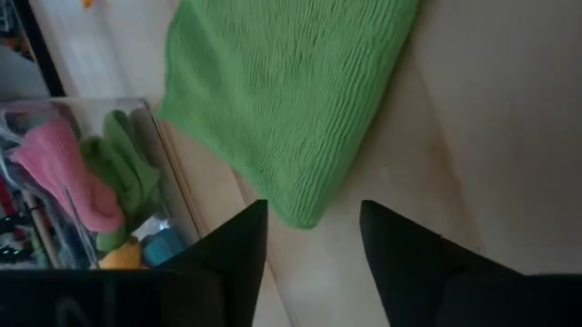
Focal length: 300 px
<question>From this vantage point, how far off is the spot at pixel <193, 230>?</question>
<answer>28.5 centimetres</answer>
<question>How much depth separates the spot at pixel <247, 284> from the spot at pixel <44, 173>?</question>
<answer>16.5 centimetres</answer>
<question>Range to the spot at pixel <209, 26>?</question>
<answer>17.5 centimetres</answer>
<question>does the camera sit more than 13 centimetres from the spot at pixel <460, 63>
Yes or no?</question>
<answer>no</answer>
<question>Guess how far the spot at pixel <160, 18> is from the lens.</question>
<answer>22.0 centimetres</answer>
